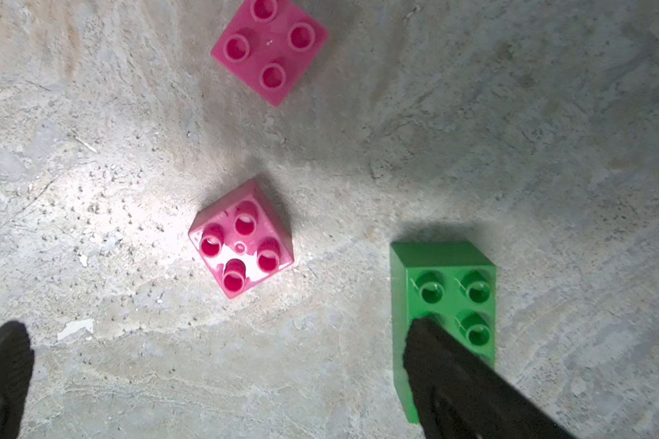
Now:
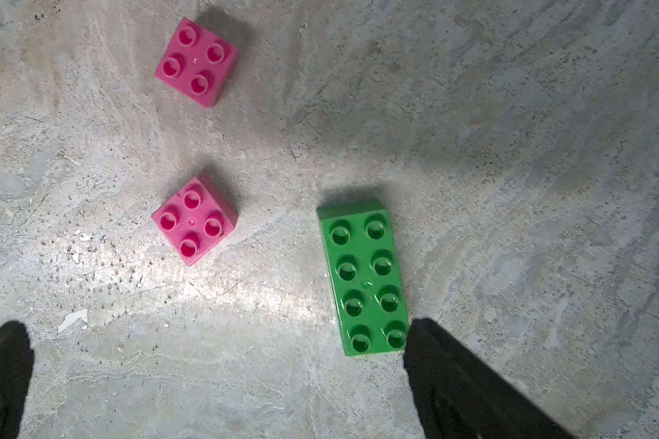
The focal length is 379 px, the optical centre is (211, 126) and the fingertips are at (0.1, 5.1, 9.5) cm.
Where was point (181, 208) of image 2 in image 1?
[228, 230]
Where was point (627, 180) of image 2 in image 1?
out of view
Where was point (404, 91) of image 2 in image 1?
[533, 114]
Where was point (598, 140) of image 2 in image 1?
out of view
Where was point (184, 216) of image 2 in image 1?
[230, 239]
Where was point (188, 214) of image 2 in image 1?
[236, 238]
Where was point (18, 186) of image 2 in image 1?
[15, 167]
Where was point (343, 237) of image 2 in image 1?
[435, 294]
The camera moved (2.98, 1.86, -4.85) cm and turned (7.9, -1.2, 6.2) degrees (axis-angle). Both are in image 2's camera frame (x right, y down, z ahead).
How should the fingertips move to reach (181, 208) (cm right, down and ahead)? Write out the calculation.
Same point in image 1: (228, 230)
Lens distortion: small
Without the rotation = (228, 230) rotated by (-7.9, 1.2, -6.2) degrees = (252, 286)
Parallax in y = 286 - 208 = 78 px
Pixels from centre = 286 - 126 = 160 px
Depth = (focal length * move down - pixels from centre * move ahead) / parallax = (379 * 1.86 - 160 * (-4.85)) / 78 = (704.94 - (-776)) / 78 = 1480.94 / 78 = 19.0 cm
Right of the camera ≈ -1.5 cm
Down from the camera ≈ 3.9 cm
Offset = (right, down, depth) - fingertips = (-1.5, 3.9, 19.0) - (0.1, 5.1, 9.5) = (-1.6, -1.2, 9.5) cm
Between the fingers? no
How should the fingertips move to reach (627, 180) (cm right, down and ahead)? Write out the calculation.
Same point in image 1: out of view, so can't triangulate
Depth by eye ≈ 18.1 cm
Right of the camera ≈ 20.0 cm
Down from the camera ≈ 2.4 cm
Offset = (right, down, depth) - fingertips = (20.0, 2.4, 18.1) - (0.1, 5.1, 9.5) = (19.9, -2.7, 8.6) cm
Between the fingers? no
